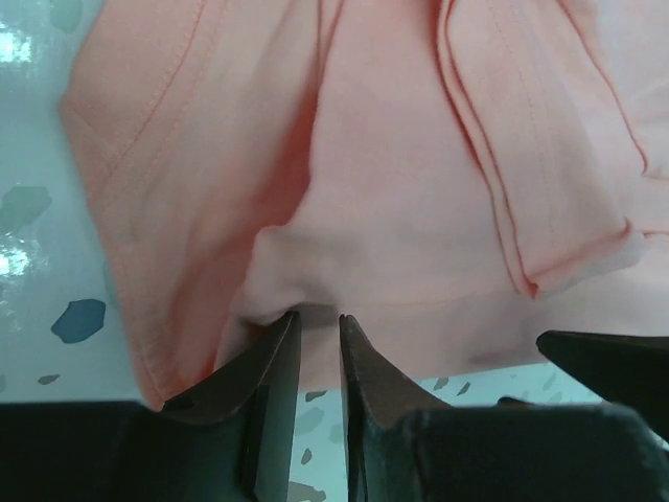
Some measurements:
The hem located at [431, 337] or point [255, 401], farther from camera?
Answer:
The hem located at [431, 337], by depth.
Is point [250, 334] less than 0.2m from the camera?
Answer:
yes
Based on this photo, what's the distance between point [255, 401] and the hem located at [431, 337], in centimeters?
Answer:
Close to 12.7cm.
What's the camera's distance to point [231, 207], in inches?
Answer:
Estimated at 5.2in.
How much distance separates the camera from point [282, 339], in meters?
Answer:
Around 0.114m.
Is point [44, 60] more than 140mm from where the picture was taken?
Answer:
no
